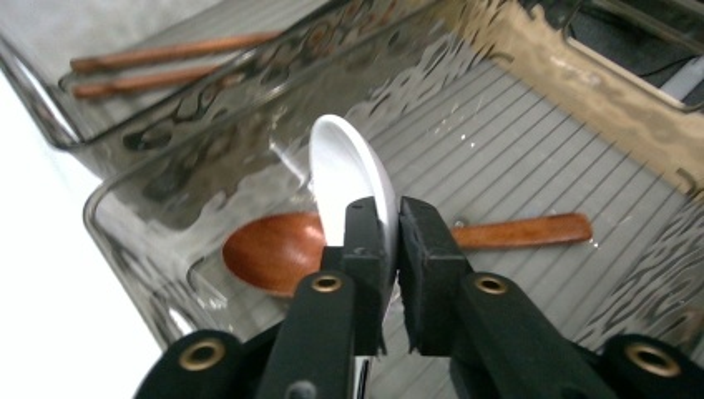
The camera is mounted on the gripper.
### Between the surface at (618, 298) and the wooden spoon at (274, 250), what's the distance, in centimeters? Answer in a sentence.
The straight-line distance between the surface at (618, 298) and the wooden spoon at (274, 250) is 16.9 cm.

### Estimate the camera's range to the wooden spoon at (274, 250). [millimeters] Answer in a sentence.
The wooden spoon at (274, 250) has a depth from the camera of 169 mm.

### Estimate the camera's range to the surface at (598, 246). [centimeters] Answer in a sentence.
In camera coordinates, the surface at (598, 246) has a depth of 19.0 cm.

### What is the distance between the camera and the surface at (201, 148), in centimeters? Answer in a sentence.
The distance from the camera to the surface at (201, 148) is 13.4 cm.

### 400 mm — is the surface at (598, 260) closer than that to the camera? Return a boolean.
true

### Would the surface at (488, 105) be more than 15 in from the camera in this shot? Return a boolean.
false

